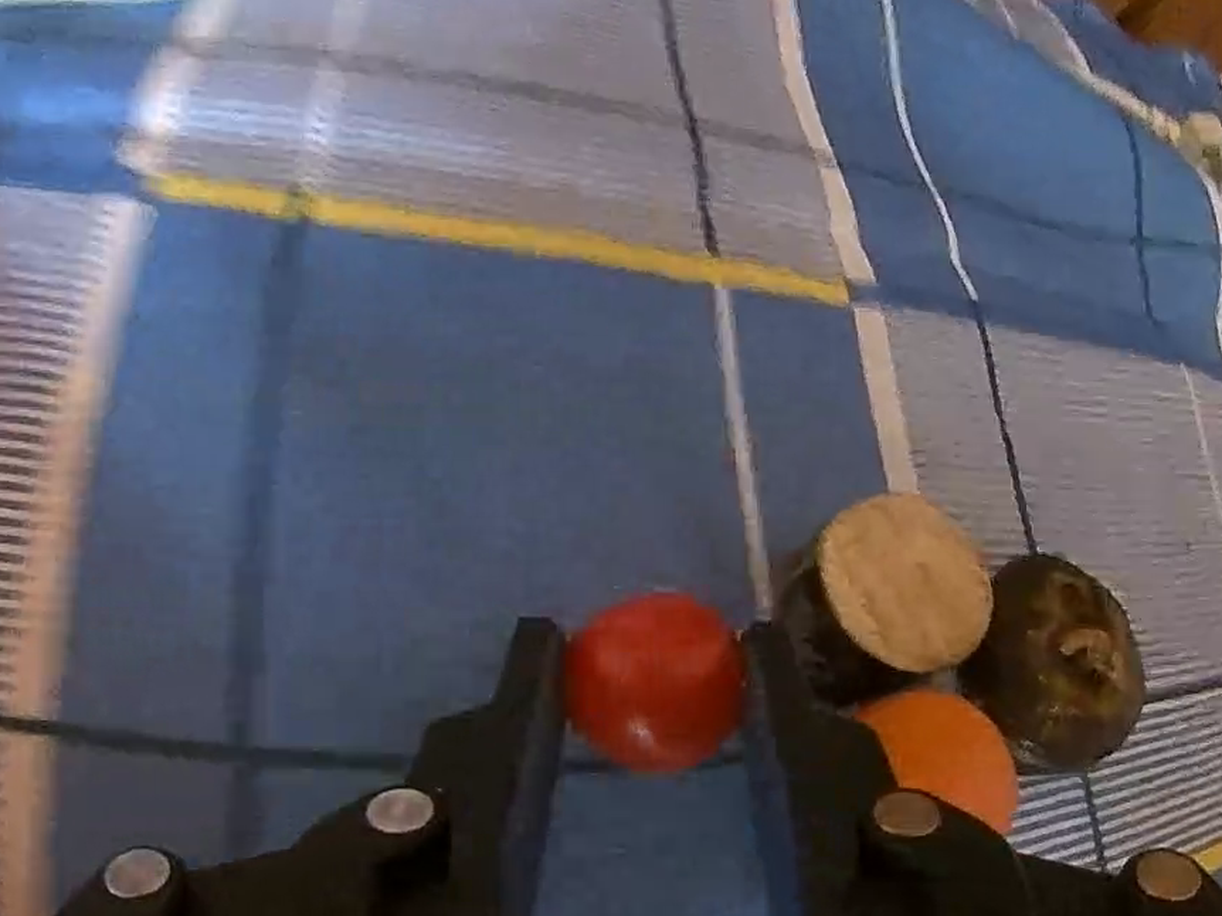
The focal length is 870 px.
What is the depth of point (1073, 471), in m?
0.22
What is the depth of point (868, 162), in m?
0.25
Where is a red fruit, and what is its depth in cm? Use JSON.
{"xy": [655, 701], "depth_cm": 11.1}
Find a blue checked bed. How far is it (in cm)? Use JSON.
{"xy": [400, 450], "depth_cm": 15.6}
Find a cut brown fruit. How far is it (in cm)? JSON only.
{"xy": [903, 587], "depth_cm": 15.1}
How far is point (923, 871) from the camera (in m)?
0.07
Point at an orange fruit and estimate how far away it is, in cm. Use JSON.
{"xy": [942, 755], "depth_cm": 12.6}
